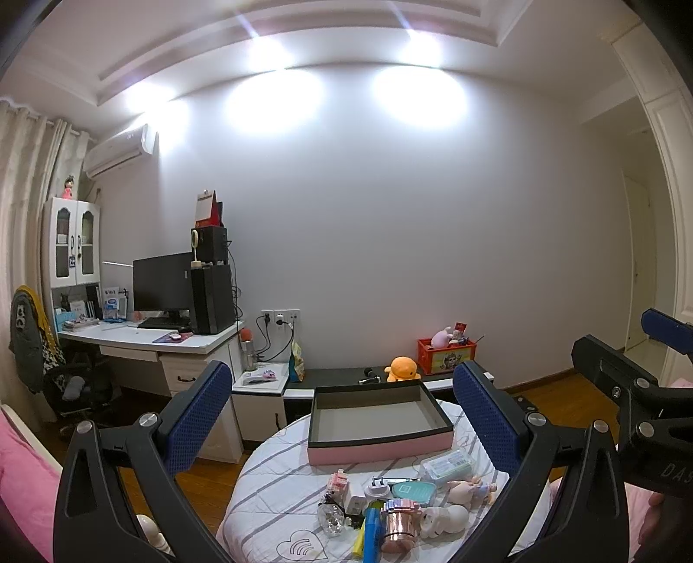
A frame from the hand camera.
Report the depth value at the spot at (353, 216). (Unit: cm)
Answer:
It's about 154.3cm away.
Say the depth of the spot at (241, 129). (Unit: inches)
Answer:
I'd say 59.2in.
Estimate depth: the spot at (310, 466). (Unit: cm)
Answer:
About 40.4cm from the camera.
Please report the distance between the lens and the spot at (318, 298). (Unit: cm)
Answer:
That's 158.1cm.
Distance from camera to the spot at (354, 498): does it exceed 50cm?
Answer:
No.
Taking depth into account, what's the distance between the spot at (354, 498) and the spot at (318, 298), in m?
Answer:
Just about 1.321m.
